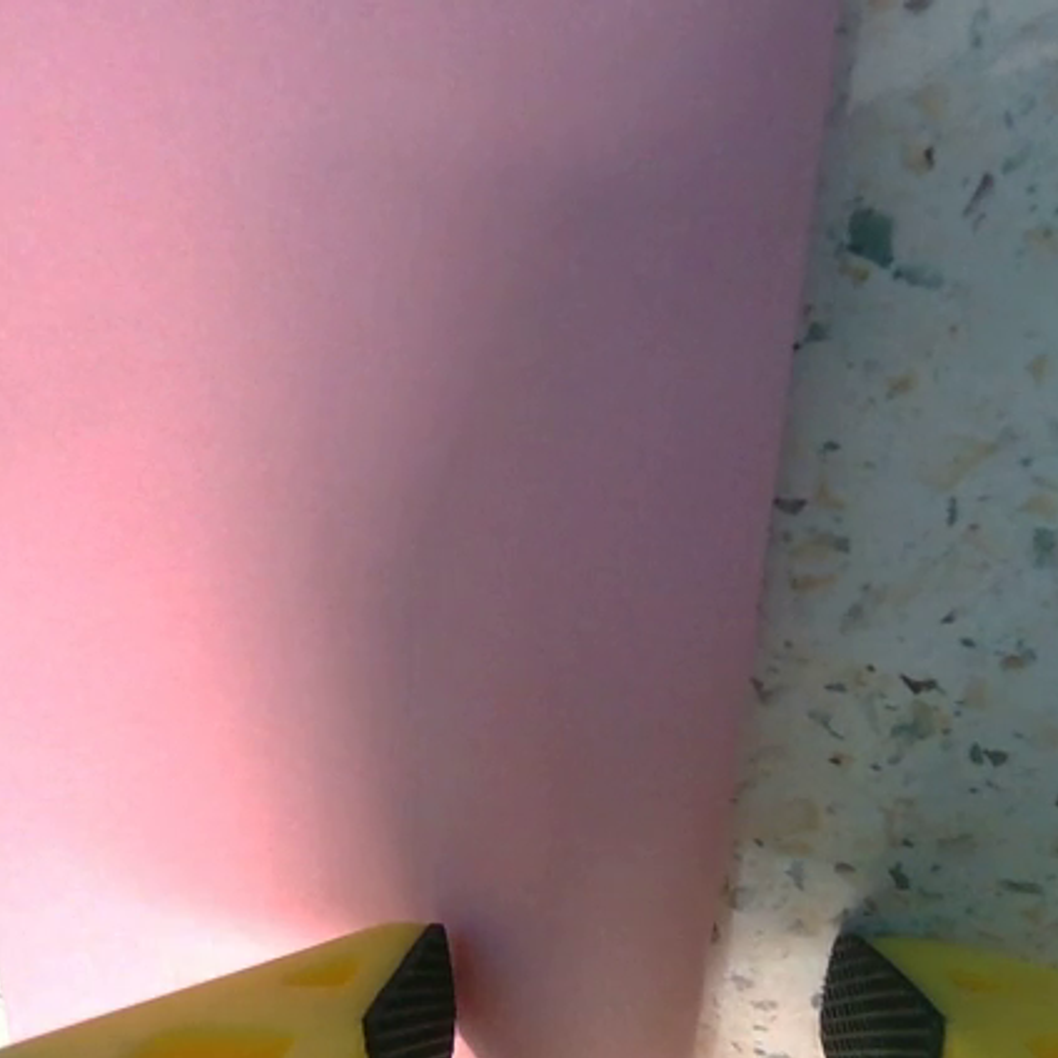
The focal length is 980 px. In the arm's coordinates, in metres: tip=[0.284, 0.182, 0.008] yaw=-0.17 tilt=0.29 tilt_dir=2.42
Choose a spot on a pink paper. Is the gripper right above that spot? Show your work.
Pink paper: pixel (338, 338)
Where the gripper would land: (657, 957)
Offset right in the image ≈ -0.027 m
Offset up in the image ≈ 0.058 m
Image right, in the arm's axes = (cos(yaw), sin(yaw)) = (cos(-0.17), sin(-0.17)) = (0.986, -0.169)
Image up, in the arm's axes = (-sin(yaw), cos(yaw)) = (0.169, 0.986)
Move = offset right × image right + offset up × image up = -0.027 × (0.986, -0.169) + 0.058 × (0.169, 0.986) = (-0.017, 0.062) m
Goal = tip + move = (0.284, 0.182) + (-0.017, 0.062) = (0.267, 0.244) m
Distance to move = √((-0.017)² + 0.062²) = 0.064 m
Lined up (within 0.02 m)? 0.064 ≥ 0.02, so no
